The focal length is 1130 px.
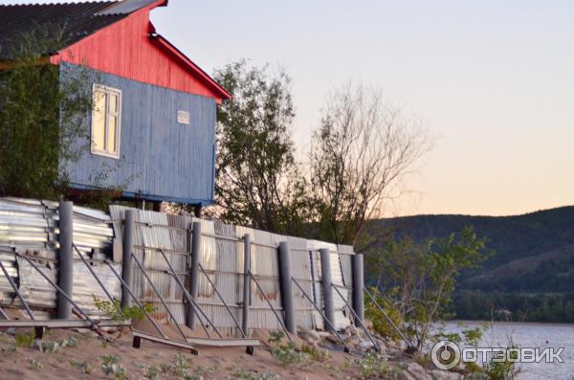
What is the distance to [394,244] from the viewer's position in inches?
1128

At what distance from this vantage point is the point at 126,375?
536 inches

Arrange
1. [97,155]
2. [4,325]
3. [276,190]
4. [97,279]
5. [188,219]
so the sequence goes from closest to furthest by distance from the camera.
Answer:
[4,325]
[97,279]
[188,219]
[97,155]
[276,190]

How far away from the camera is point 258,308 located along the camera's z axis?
68.8 feet

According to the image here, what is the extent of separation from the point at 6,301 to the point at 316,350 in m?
6.23

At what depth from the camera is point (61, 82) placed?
22297 mm

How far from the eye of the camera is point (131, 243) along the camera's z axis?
17.6m

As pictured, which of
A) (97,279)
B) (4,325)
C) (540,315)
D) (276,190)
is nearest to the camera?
(4,325)

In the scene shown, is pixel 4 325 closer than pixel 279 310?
Yes

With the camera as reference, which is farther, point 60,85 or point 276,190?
point 276,190

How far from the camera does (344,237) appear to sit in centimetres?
3788

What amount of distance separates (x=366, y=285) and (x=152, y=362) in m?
16.1

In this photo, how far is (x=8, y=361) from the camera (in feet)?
41.9

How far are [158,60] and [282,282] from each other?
7467 mm

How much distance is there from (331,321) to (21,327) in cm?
978

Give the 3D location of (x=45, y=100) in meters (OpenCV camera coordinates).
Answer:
(-4.51, -1.66, 21.06)

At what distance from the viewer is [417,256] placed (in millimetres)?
28156

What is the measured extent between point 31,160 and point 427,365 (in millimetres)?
9400

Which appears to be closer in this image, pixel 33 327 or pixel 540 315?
pixel 33 327

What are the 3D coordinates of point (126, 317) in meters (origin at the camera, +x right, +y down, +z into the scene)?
(-2.32, 1.85, 16.34)

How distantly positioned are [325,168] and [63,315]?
23219mm

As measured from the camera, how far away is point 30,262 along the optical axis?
15492 mm

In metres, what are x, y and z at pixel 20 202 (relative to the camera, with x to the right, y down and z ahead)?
(-3.80, 0.18, 16.06)
